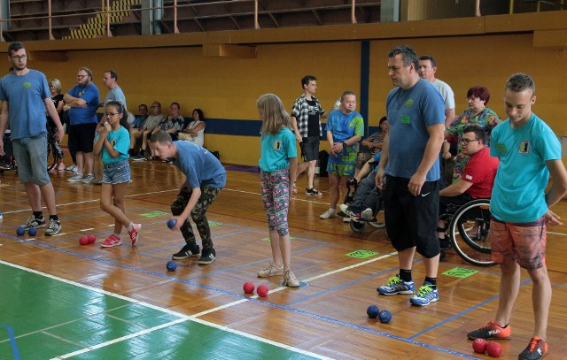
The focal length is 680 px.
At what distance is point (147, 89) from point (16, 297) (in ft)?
35.6

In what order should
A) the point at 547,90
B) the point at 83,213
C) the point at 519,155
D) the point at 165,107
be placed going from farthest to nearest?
the point at 165,107, the point at 547,90, the point at 83,213, the point at 519,155

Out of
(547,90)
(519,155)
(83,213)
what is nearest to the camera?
(519,155)

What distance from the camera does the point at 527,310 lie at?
4602mm

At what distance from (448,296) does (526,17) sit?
5.70 meters

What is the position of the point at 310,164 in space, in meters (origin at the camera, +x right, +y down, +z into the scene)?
(0.38, -0.22, 9.58)

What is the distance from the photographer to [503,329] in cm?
401

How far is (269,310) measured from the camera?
461 cm

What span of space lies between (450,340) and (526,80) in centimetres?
158

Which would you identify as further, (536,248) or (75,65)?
(75,65)

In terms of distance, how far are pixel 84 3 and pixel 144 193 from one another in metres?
10.4

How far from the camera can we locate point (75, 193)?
9.52m

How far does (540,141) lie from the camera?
3.55 metres

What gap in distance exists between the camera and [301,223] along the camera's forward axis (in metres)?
7.68

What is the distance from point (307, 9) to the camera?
13.2 meters

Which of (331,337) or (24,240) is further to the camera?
(24,240)

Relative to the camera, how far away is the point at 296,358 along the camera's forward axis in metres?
3.77

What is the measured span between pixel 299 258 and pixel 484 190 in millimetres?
1705

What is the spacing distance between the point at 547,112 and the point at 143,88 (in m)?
8.85

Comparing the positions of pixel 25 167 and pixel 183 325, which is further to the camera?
pixel 25 167

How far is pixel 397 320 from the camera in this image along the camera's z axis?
14.5ft

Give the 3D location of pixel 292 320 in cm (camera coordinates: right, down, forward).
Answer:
(6, 91, 440)

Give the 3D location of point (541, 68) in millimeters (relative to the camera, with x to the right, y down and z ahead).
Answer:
(3748, -1620, 9906)
